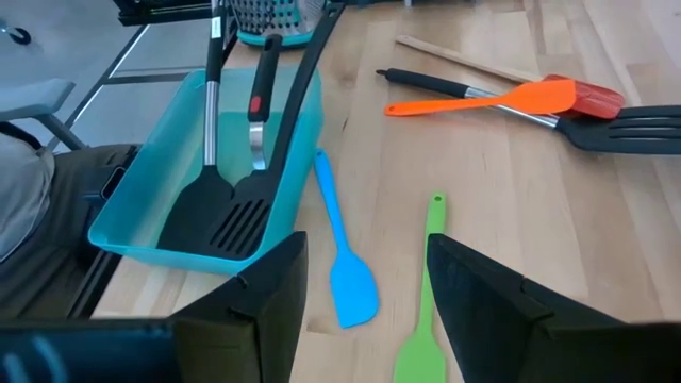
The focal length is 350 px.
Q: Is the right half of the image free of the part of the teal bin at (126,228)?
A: yes
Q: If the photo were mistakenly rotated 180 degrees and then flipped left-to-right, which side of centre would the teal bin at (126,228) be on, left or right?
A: left
